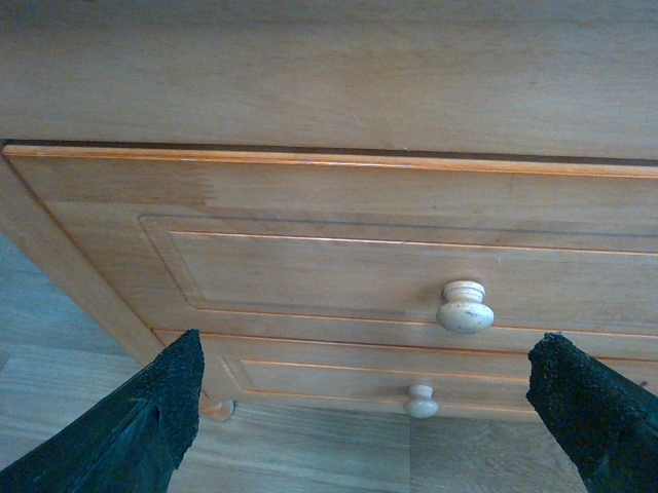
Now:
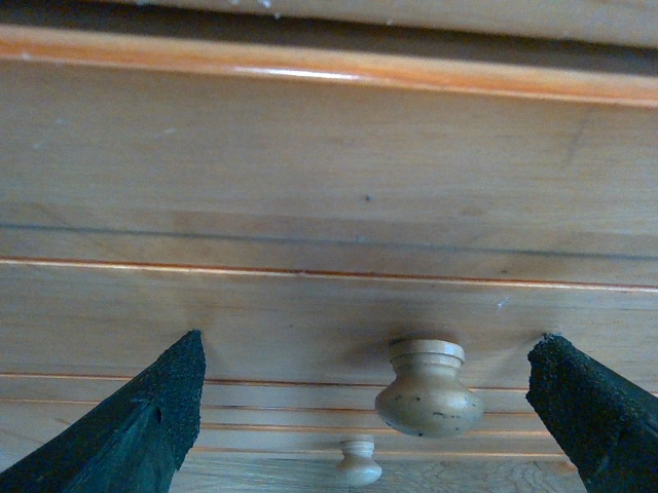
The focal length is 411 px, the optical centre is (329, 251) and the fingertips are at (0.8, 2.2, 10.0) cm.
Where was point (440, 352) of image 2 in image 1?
[469, 286]
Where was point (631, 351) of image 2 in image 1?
[584, 293]
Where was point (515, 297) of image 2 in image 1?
[506, 254]
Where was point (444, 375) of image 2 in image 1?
[473, 298]
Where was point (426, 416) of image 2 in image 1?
[462, 314]
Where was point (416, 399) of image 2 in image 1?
[457, 306]
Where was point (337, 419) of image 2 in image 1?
[406, 359]
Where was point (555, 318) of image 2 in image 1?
[531, 268]
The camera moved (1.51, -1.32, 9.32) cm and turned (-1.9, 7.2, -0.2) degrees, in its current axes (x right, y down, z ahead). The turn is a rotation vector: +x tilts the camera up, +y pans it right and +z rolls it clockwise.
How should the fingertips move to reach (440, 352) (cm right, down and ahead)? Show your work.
Match in image 1: (469, 286)
Lens distortion: small
Without the rotation = (469, 286) rotated by (1.9, -7.2, 0.2) degrees = (413, 272)
Parallax in y = 272 - 352 = -80 px
Pixels from centre = 272 - 251 = 21 px
Depth = (focal length · move down - pixels from centre · move ahead) / parallax = (411 · (-1.32) - 21 · 9.32) / (-80) = (-542.52 - 195.72) / (-80) = -738.24 / (-80) = 9.2 cm
Right of the camera = (x - centre x) · depth / focal length = (440 - 329) · 9.2 / 411 = 2.5 cm
Down from the camera = (y - centre y) · depth / focal length = (352 - 251) · 9.2 / 411 = 2.3 cm
From the fingertips = (right, down, depth) - fingertips = (2.5, 2.3, 9.2) - (0.8, 2.2, 10.0) = (1.7, 0.1, -0.8) cm
Between the fingers? yes
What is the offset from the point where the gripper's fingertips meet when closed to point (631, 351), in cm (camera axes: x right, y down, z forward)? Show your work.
Match in image 1: (584, 293)
Lens distortion: small
Without the rotation = (584, 293) rotated by (1.9, -7.2, 0.2) degrees = (517, 278)
Parallax in x = 517 - 631 = -114 px
Pixels from centre = 517 - 329 = 188 px
Depth = (focal length · move right - pixels from centre · move ahead) / parallax = (411 · 1.51 - 188 · 9.32) / (-114) = (620.61 - 1752.16) / (-114) = -1131.55 / (-114) = 9.9 cm
Right of the camera = (x - centre x) · depth / focal length = (631 - 329) · 9.9 / 411 = 7.3 cm
Down from the camera = (y - centre y) · depth / focal length = (351 - 251) · 9.9 / 411 = 2.4 cm
From the fingertips = (right, down, depth) - fingertips = (7.3, 2.4, 9.9) - (0.8, 2.2, 10.0) = (6.5, 0.2, -0.1) cm
Between the fingers? no
